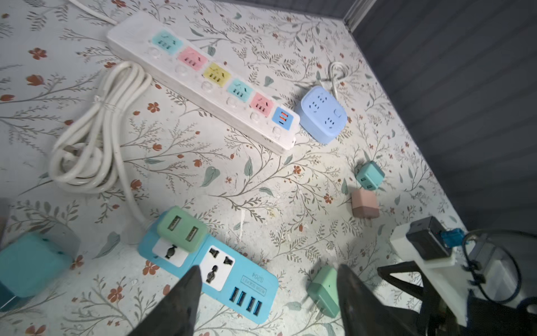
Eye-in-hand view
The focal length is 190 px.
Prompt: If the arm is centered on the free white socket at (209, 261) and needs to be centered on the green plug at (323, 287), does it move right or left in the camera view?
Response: right

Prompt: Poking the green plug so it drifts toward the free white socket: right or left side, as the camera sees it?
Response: right

